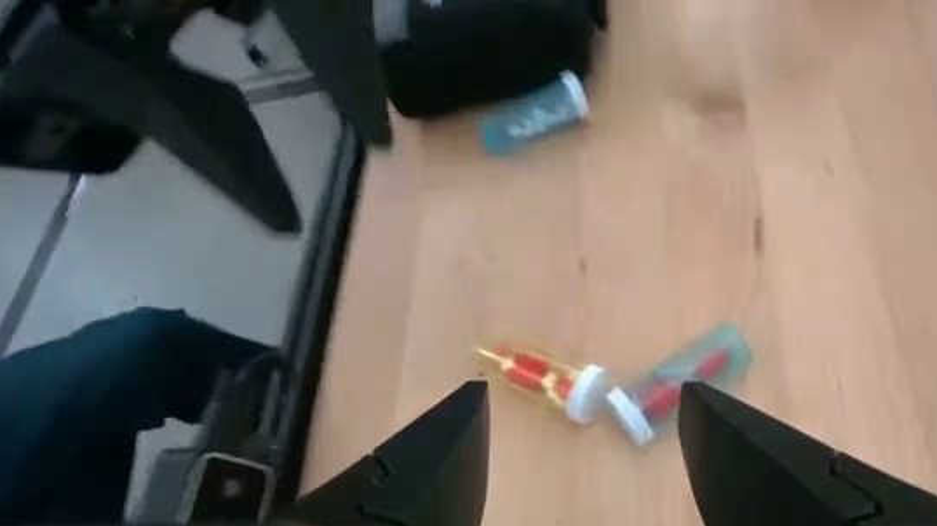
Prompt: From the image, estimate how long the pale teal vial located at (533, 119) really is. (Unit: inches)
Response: 2.6 inches

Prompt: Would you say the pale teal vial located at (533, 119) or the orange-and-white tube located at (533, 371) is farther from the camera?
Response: The pale teal vial

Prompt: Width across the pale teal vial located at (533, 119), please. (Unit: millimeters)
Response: 26 millimeters

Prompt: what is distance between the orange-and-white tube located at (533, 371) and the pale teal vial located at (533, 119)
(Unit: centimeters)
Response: 15.3 centimeters

